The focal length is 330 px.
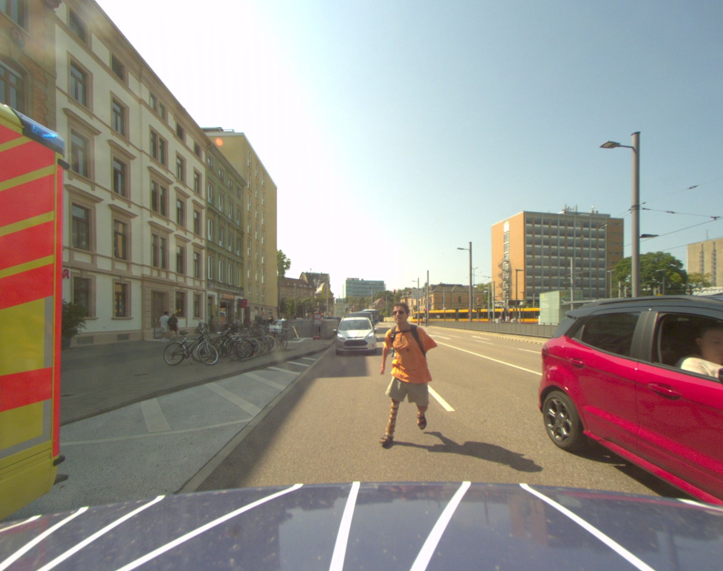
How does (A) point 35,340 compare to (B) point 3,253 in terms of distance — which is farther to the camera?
(A) point 35,340

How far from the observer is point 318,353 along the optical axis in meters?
14.4

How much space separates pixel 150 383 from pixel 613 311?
1340 inches

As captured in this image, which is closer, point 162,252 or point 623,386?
point 623,386

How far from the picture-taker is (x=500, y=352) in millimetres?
14270

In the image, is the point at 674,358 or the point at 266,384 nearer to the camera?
the point at 674,358

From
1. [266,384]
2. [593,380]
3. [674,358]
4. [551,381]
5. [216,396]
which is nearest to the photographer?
[674,358]

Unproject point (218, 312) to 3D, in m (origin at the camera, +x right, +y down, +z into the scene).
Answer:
(-13.68, 2.62, 30.57)

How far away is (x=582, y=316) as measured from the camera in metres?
32.0

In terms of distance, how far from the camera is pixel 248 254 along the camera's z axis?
39257mm

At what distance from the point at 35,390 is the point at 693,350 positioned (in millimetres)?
4526

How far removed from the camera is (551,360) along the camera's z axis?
3.73 meters

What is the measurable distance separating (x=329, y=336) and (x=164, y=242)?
42.8ft

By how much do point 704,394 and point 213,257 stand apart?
3253 cm

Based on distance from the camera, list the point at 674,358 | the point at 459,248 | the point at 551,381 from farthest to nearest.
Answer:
the point at 459,248, the point at 551,381, the point at 674,358

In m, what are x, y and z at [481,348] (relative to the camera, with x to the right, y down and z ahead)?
(5.84, 3.14, 15.96)

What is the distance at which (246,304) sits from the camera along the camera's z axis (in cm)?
3512

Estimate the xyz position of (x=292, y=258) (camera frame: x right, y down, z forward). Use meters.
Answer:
(-15.59, -5.68, 72.45)

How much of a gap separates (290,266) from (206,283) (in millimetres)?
43353

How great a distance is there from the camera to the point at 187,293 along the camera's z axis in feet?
82.2

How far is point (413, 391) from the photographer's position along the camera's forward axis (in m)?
3.73

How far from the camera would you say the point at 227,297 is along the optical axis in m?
32.1

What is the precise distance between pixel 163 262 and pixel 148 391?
19.4m
